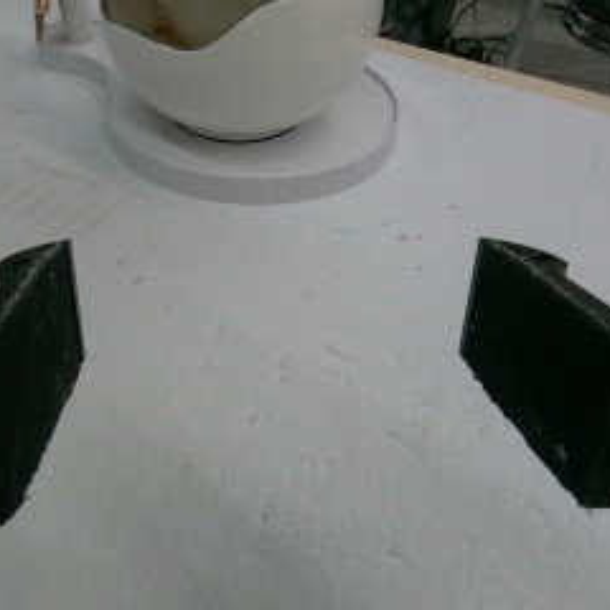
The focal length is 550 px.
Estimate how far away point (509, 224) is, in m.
0.26
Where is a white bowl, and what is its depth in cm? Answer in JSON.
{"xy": [242, 87], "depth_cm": 23.6}
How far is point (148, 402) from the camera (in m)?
0.19
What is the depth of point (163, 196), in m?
0.27
